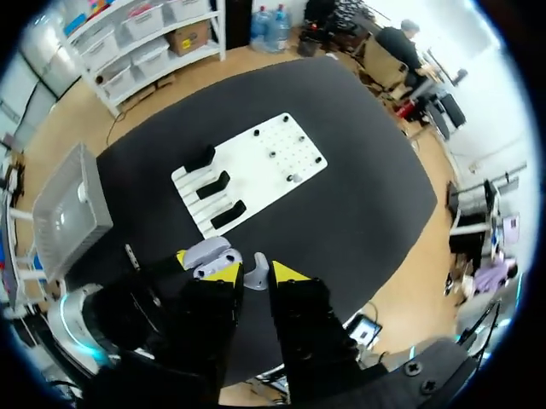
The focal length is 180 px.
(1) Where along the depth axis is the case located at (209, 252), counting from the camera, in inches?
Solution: That's 5.9 in.
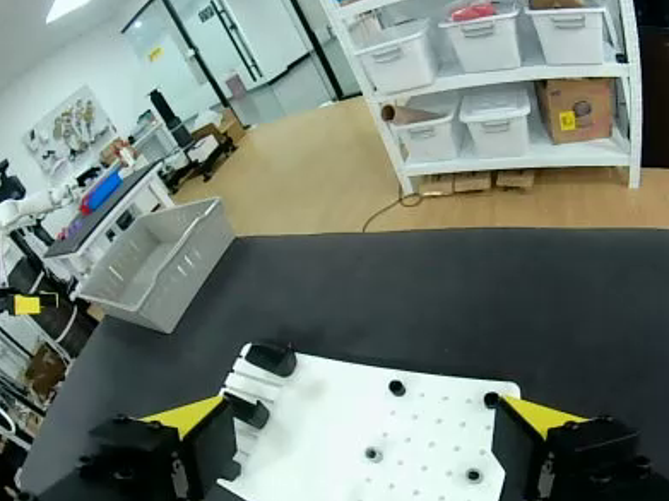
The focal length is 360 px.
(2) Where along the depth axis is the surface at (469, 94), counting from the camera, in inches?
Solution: That's 59.5 in.
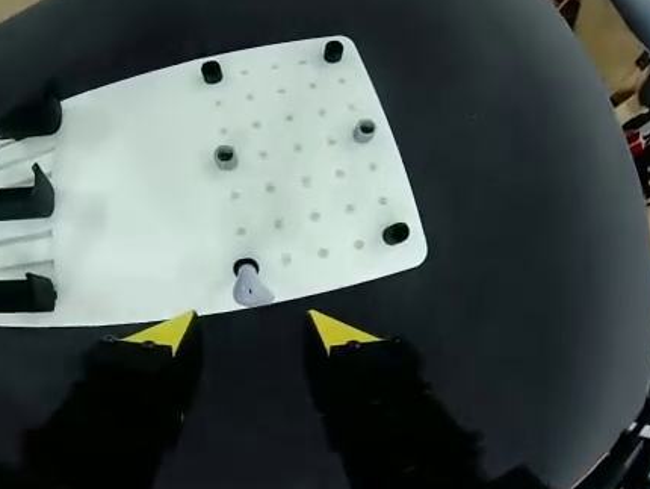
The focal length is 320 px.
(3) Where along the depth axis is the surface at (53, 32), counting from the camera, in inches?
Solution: That's 6.4 in.
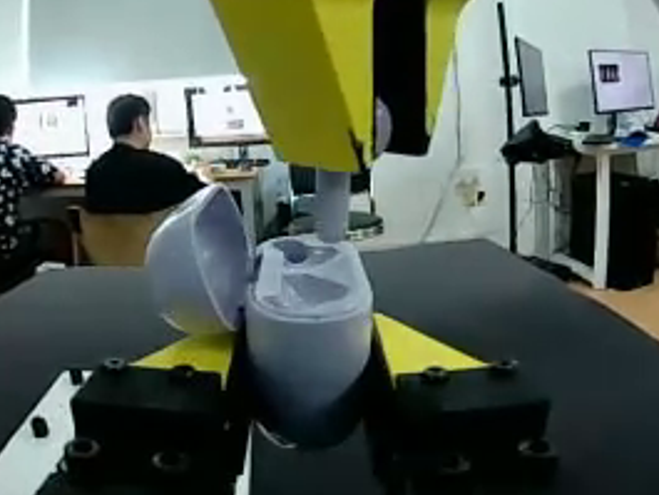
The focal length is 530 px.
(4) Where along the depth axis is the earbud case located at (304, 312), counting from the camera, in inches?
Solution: That's 3.8 in.
